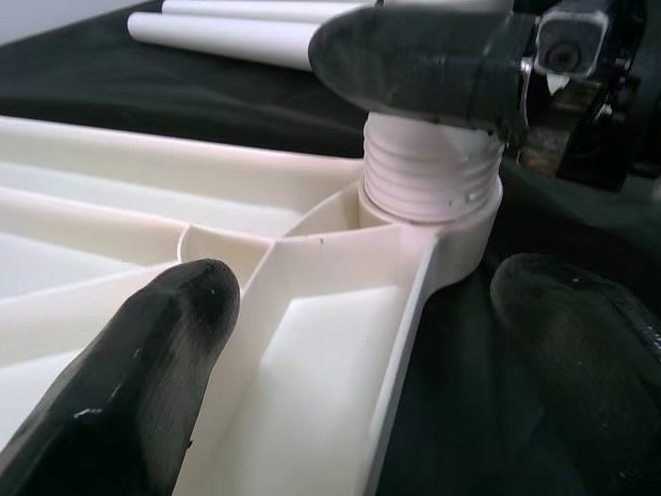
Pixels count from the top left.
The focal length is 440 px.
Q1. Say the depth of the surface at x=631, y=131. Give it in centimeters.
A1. 8.7 cm.

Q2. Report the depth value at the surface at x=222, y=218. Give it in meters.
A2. 0.195 m.

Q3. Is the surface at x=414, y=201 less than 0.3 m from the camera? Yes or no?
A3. Yes.

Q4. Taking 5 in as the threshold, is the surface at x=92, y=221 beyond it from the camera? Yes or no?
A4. Yes.

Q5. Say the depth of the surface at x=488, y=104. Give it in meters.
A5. 0.087 m.

